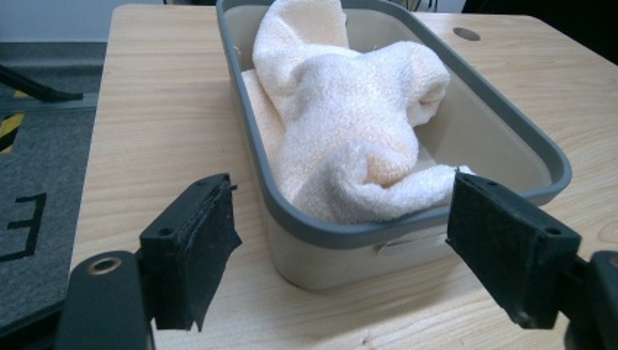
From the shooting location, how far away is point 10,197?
2.798 ft

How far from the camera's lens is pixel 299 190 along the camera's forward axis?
17.4 centimetres

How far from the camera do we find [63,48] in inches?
48.12

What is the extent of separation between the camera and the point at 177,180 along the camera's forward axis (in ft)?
0.83

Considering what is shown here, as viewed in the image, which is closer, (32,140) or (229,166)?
(229,166)

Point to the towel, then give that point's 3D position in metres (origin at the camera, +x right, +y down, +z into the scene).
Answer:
[350,124], at (0.023, -0.029, 0.180)

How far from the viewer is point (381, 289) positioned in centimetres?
21.9

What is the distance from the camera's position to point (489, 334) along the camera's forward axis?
0.21m

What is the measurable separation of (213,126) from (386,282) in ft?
0.67

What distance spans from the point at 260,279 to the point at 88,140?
1.07m

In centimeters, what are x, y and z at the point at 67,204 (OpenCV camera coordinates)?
(-66.7, 8.2, 86.6)

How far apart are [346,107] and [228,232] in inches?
4.73

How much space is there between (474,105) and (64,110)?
1.30m

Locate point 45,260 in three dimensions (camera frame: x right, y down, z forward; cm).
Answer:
(-64.0, 20.6, 76.2)

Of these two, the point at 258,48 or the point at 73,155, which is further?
the point at 73,155

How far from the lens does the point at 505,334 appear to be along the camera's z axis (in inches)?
8.27

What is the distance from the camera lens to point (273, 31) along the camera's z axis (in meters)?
0.29

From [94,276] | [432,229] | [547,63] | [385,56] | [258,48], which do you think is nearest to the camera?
[94,276]
